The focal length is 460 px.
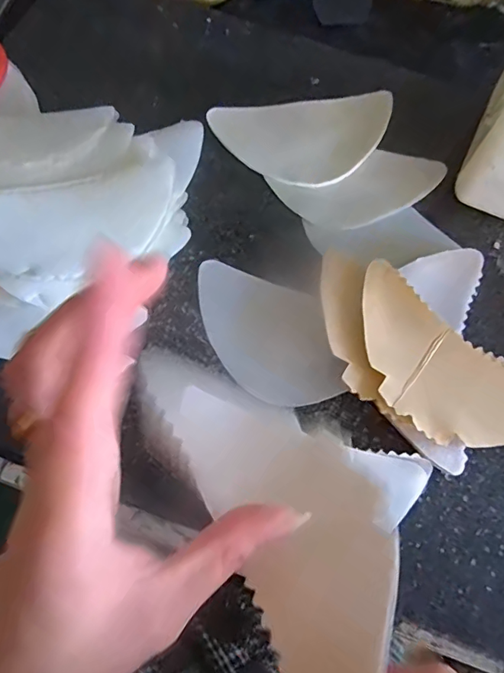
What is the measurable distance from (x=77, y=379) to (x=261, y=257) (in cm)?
23.4

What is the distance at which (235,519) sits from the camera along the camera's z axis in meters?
0.16

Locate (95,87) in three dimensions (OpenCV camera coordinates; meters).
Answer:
(-0.128, -0.204, 0.379)

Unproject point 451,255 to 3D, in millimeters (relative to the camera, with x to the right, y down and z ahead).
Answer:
(138, -56, 321)

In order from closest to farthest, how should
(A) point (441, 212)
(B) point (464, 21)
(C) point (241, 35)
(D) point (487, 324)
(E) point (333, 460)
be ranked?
1. (E) point (333, 460)
2. (D) point (487, 324)
3. (A) point (441, 212)
4. (C) point (241, 35)
5. (B) point (464, 21)

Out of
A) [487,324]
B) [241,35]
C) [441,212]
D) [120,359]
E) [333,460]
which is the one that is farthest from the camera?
[241,35]

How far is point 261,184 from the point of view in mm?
347

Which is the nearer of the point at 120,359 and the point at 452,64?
the point at 120,359

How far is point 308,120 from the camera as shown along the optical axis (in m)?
0.37

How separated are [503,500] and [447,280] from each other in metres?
0.14

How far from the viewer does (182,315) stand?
30.9 cm

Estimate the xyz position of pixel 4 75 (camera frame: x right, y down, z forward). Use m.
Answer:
(-0.198, -0.209, 0.371)

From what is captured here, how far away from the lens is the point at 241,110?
0.37 meters

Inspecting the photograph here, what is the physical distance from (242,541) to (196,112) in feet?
1.08

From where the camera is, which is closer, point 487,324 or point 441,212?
point 487,324

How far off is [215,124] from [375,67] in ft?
0.56

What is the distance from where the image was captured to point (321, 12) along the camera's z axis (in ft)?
1.47

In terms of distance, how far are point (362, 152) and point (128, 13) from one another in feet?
0.85

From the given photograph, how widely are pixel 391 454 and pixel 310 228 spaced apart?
16.3 cm

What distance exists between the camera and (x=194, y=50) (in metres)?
0.40

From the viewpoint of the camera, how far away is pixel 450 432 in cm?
27.0

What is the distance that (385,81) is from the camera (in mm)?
412

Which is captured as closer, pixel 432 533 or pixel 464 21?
pixel 432 533
